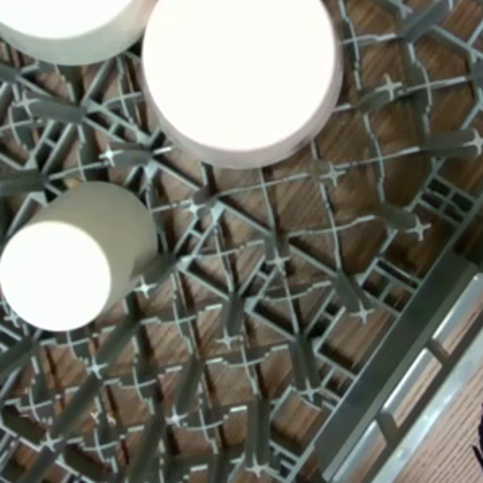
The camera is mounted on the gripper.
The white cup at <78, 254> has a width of 2.3 inches.
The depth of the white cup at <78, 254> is 10.1 inches.
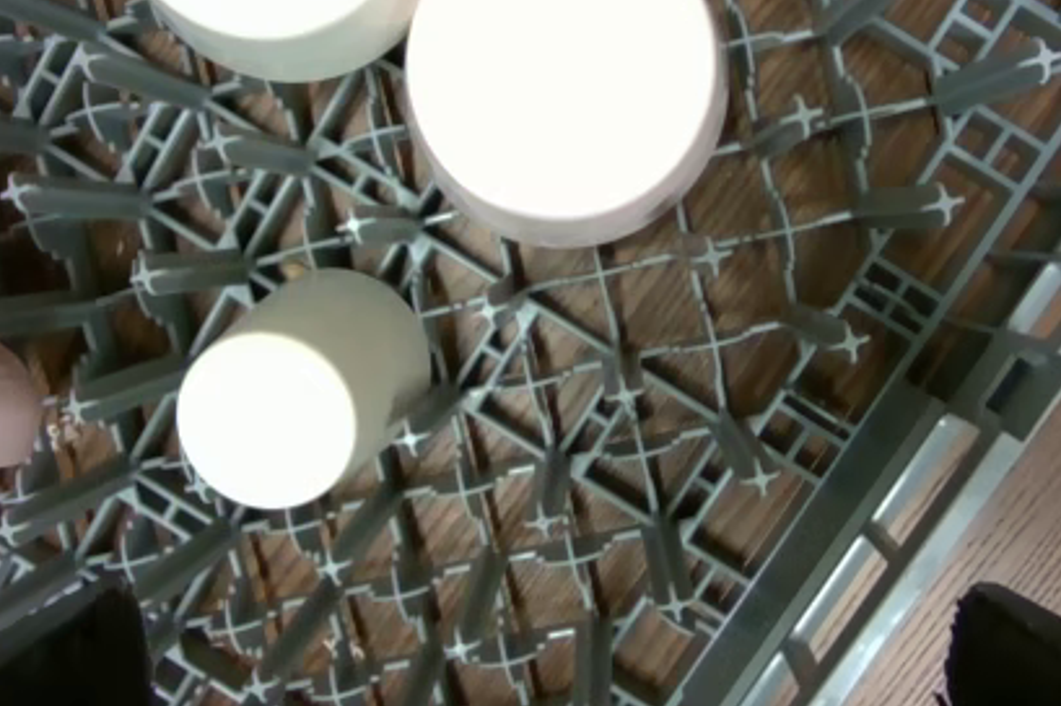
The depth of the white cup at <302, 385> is 10.1 inches.
